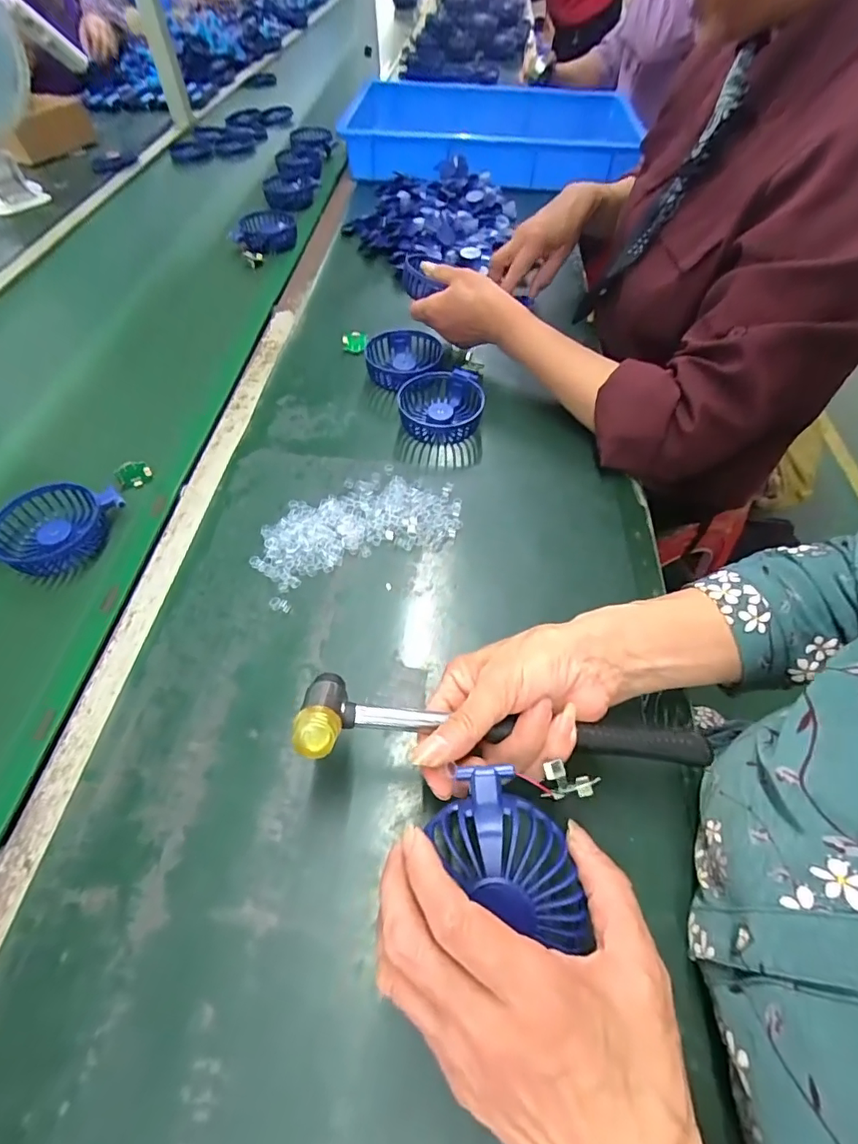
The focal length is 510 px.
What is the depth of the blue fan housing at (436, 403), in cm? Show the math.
Edges: (397, 407), (484, 407)
Real span: about 9.3 cm
Apparent span = 484 - 397 = 87 px
Depth = focal length * real span / apparent span = 510 * 9.3 / 87 = 54.5 cm
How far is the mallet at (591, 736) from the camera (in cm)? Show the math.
Edges: (293, 723), (703, 733)
Real span: about 23.3 cm
Apparent span = sqrt((703 - 293)^2 + (733 - 723)^2) = 410 px
Depth = focal length * real span / apparent span = 510 * 23.3 / 410 = 29.0 cm
